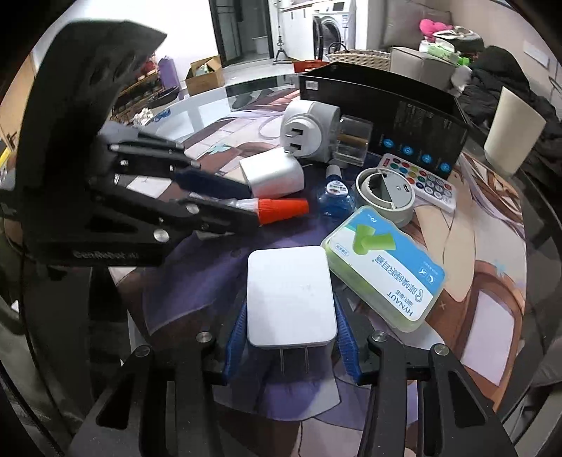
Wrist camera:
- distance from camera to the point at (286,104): 283 mm
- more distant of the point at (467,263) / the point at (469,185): The point at (469,185)
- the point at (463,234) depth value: 145 mm
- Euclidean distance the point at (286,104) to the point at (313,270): 285 mm
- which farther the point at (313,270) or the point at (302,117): The point at (302,117)
